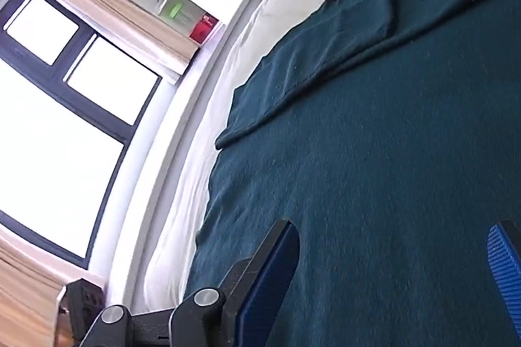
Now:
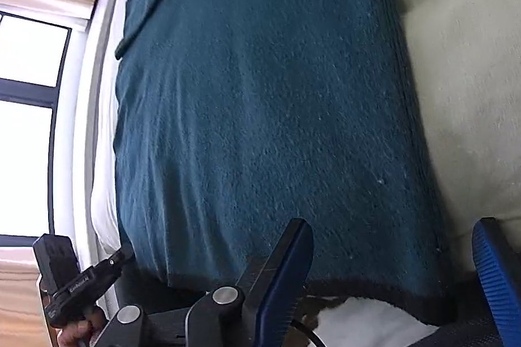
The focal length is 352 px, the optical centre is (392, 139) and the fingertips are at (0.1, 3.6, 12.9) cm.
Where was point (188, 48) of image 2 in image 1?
[322, 192]
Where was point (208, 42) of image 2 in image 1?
[356, 201]
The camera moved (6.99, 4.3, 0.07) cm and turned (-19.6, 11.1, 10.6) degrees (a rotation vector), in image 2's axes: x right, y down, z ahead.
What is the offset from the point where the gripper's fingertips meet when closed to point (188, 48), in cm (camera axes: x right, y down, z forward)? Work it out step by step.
Same point in image 1: (322, 192)
Lens distortion: too large to triangulate
Depth ≈ 26.4 cm
Right of the camera ≈ -18.0 cm
Down from the camera ≈ -8.0 cm
Offset = (right, down, depth) − fingertips = (-18.0, -8.0, 26.4) − (0.1, 3.6, 12.9) = (-18.1, -11.6, 13.5) cm
If I closed now, would that point be between the fingertips? no
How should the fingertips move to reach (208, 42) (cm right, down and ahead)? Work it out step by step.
Same point in image 1: (356, 201)
Lens distortion: too large to triangulate
Depth ≈ 23.9 cm
Right of the camera ≈ -14.3 cm
Down from the camera ≈ -7.6 cm
Offset = (right, down, depth) − fingertips = (-14.3, -7.6, 23.9) − (0.1, 3.6, 12.9) = (-14.4, -11.2, 11.0) cm
If I closed now, would that point be between the fingertips? no
